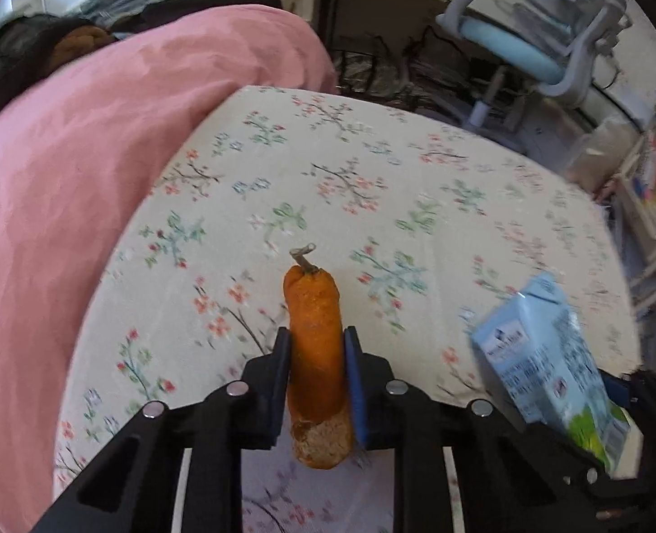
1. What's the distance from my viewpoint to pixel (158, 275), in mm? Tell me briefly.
Looking through the camera, pixel (158, 275) is about 135 mm away.
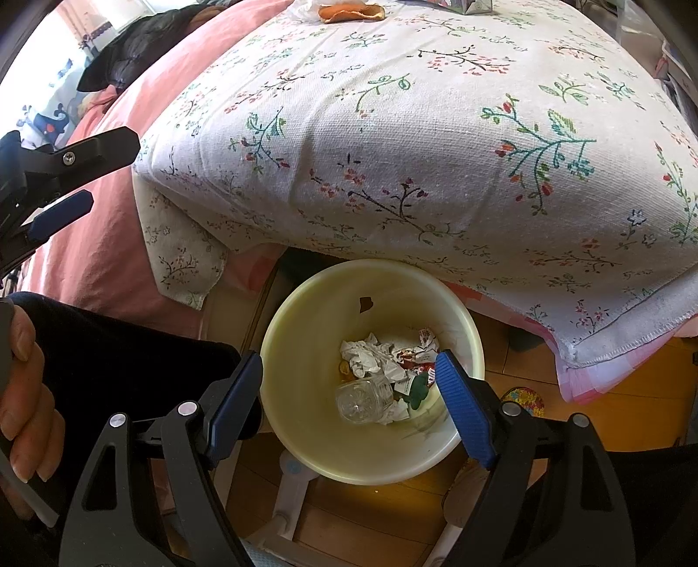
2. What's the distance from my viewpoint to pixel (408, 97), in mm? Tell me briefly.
Looking through the camera, pixel (408, 97) is about 86 mm away.
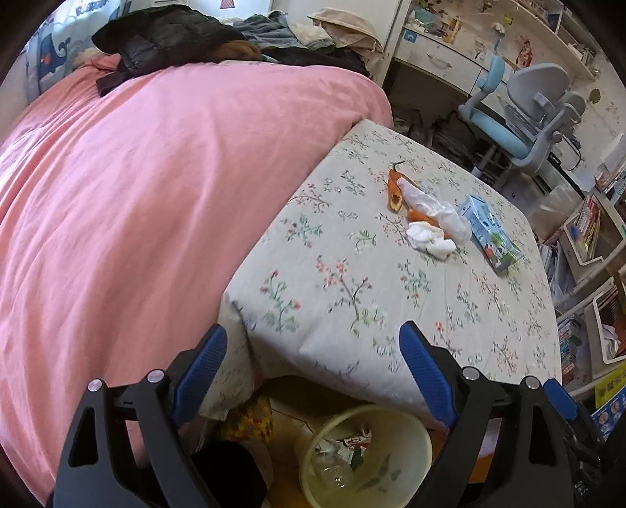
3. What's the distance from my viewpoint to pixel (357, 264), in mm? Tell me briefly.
Looking through the camera, pixel (357, 264) is about 229 mm away.
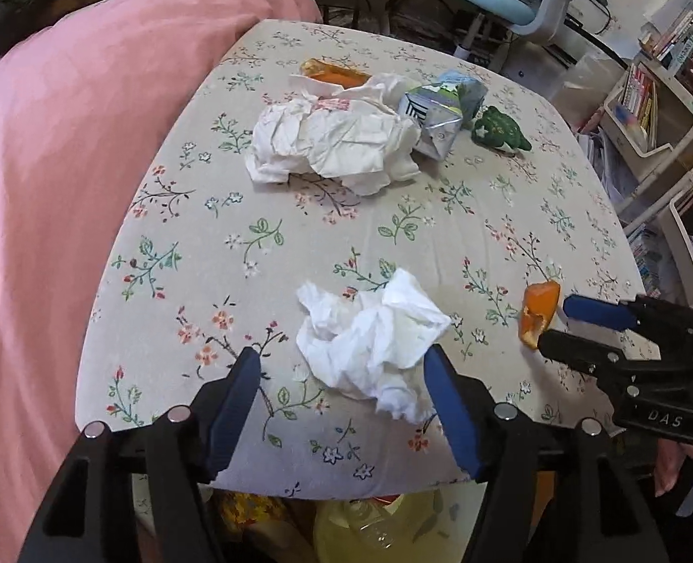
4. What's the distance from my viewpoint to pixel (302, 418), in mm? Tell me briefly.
Looking through the camera, pixel (302, 418) is about 133 mm away.
